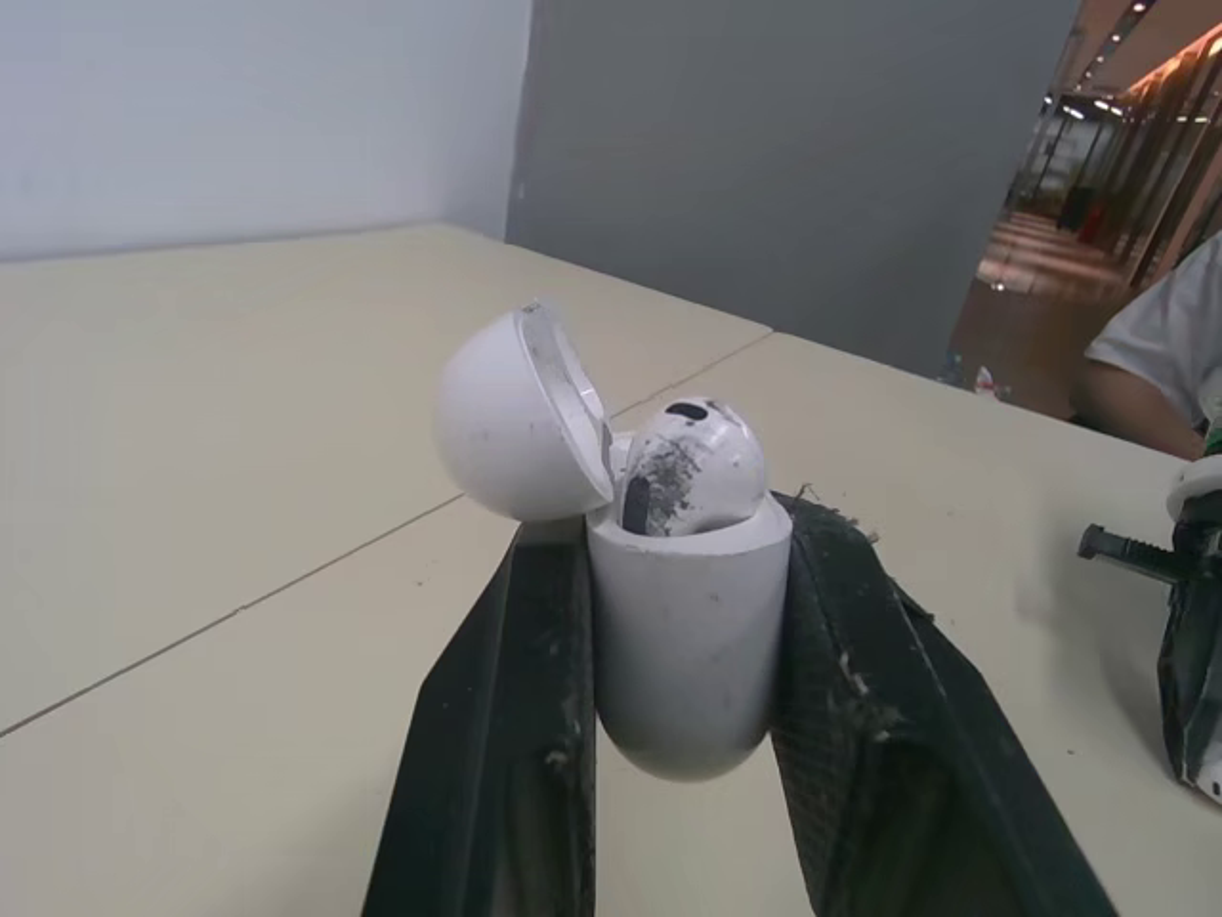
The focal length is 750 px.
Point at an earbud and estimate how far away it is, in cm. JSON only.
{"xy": [697, 469], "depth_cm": 7.2}
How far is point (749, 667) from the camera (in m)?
0.070
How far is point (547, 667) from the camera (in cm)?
6.1
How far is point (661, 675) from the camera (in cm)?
7.1
